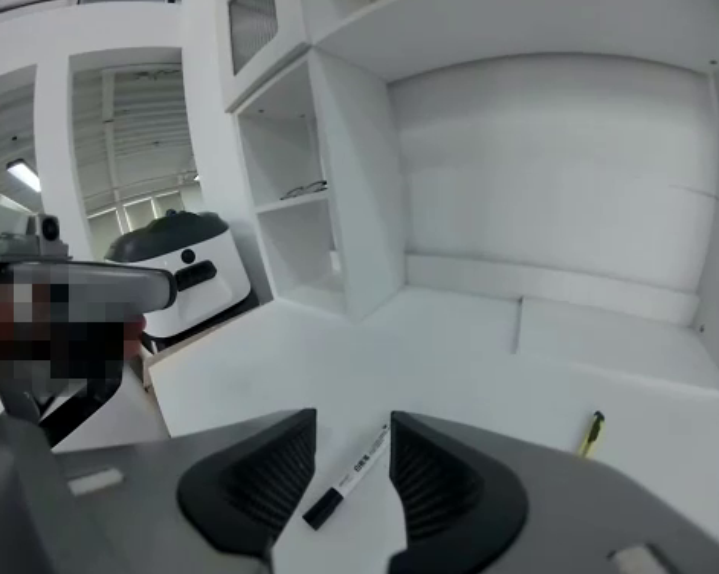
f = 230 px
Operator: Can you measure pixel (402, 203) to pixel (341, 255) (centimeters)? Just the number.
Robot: 24.1
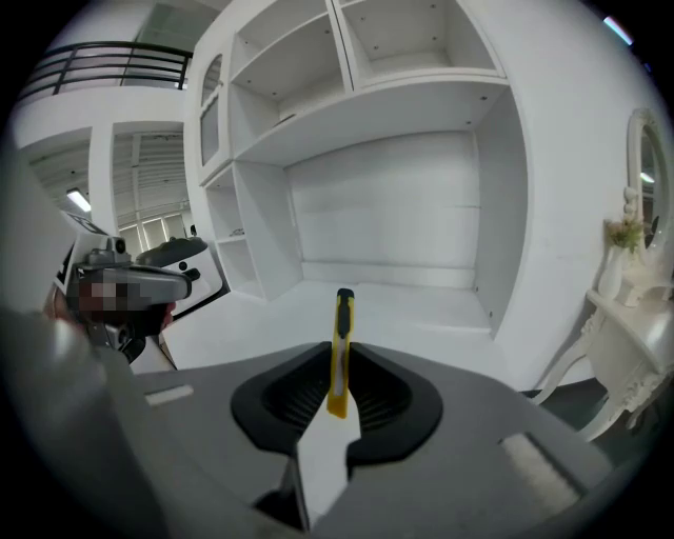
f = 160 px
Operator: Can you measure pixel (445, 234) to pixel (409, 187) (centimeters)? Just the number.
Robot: 18.6
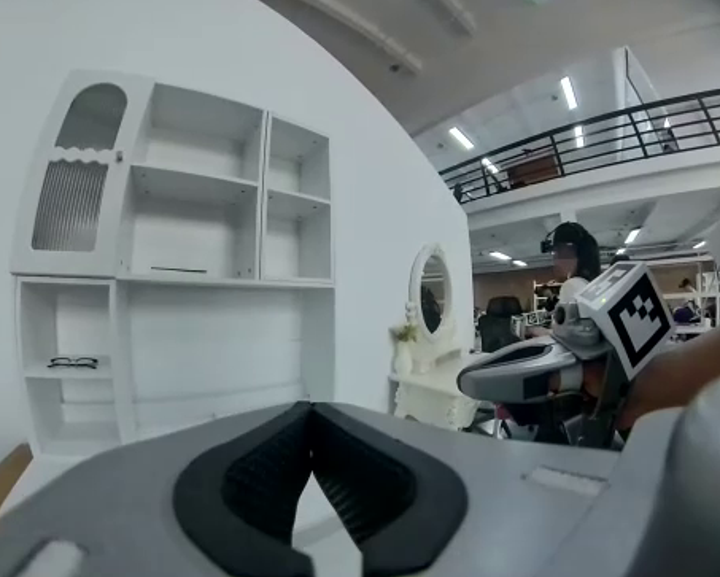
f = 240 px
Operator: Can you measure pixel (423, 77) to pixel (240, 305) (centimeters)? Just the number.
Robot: 544.0
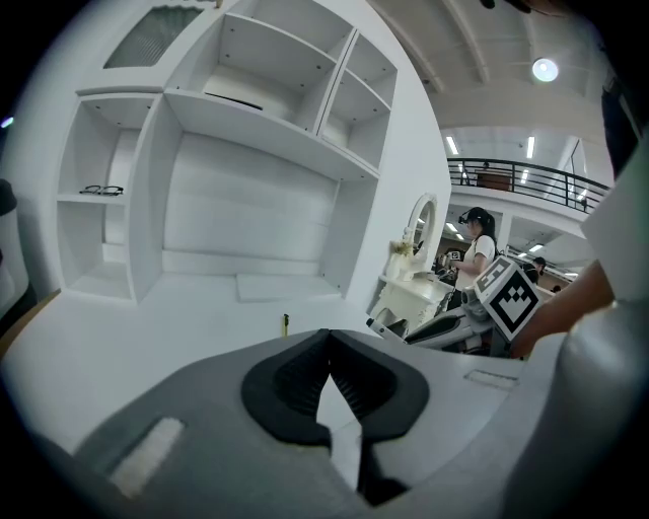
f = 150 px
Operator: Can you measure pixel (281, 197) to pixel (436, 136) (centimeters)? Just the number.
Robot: 183.5
